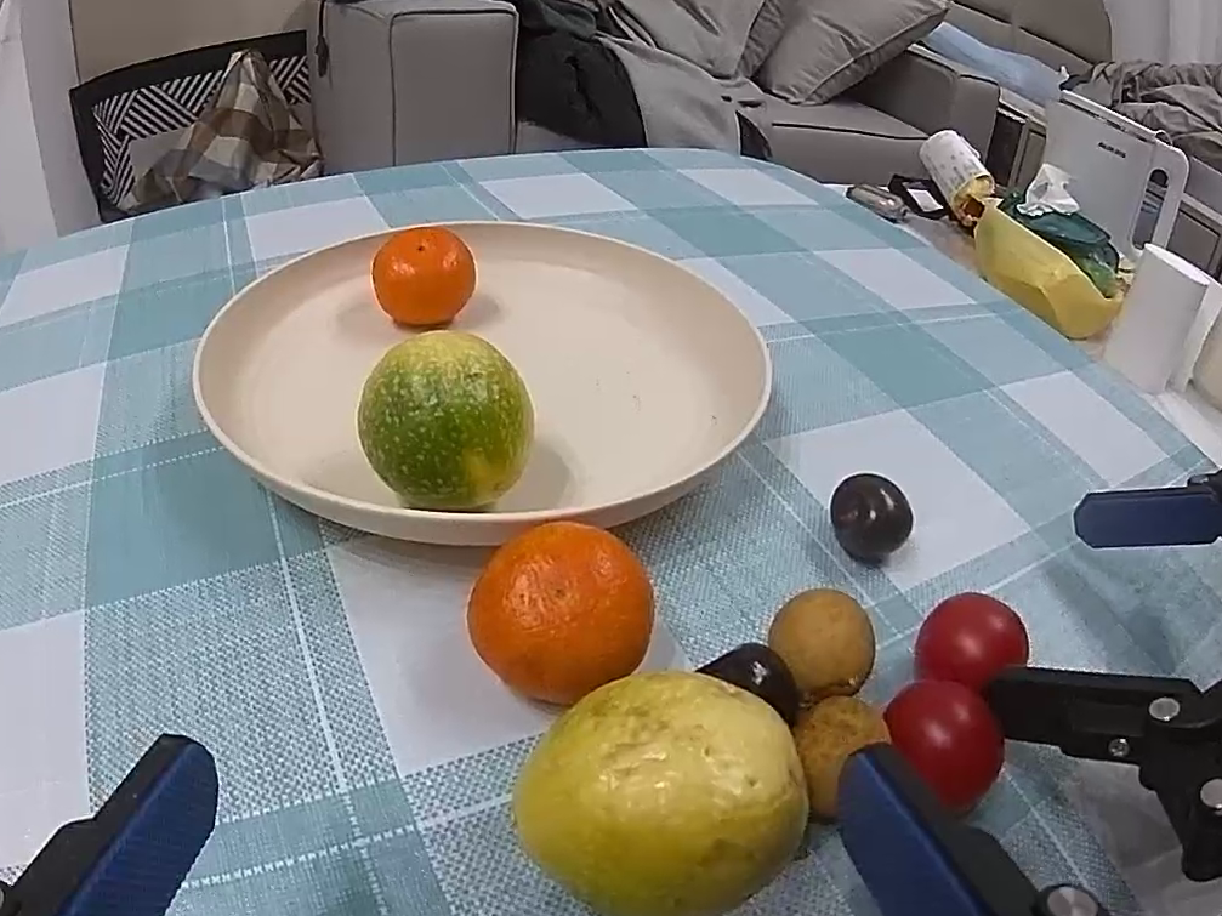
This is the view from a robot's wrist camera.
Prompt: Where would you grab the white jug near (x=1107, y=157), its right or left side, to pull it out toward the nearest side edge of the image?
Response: right

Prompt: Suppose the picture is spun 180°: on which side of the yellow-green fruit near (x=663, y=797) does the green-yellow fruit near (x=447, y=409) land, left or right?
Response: right

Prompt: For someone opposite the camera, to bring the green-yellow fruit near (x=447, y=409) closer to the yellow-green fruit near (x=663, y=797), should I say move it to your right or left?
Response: left

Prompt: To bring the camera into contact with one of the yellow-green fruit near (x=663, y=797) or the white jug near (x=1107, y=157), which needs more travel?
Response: the white jug

